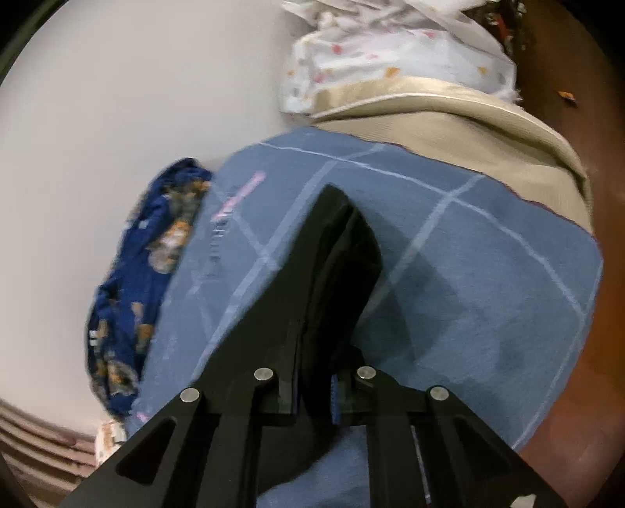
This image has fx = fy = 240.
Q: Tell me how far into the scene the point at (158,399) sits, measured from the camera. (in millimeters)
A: About 356mm
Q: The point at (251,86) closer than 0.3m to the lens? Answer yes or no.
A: No
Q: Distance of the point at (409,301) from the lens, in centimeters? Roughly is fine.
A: About 12cm
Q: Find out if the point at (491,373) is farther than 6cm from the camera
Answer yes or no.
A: Yes
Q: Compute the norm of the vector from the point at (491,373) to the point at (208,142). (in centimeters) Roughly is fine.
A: About 69cm
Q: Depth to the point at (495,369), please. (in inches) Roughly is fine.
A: About 3in
